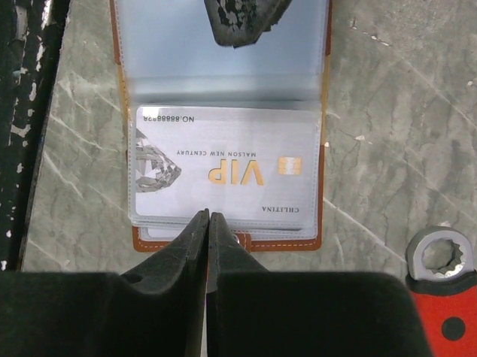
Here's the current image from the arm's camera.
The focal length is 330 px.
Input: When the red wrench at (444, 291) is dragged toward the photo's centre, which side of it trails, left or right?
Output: right
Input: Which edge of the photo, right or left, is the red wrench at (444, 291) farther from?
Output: left
